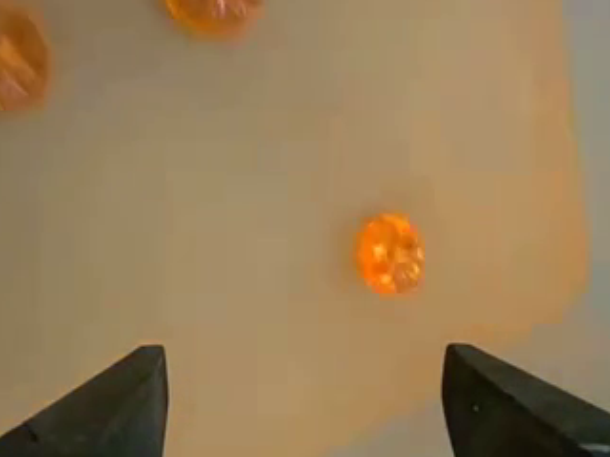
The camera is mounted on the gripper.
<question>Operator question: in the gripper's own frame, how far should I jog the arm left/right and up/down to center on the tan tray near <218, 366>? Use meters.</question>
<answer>Shift 0.022 m left and 0.038 m down.</answer>
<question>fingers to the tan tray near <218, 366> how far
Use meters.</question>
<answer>My estimate: 0.082 m.</answer>
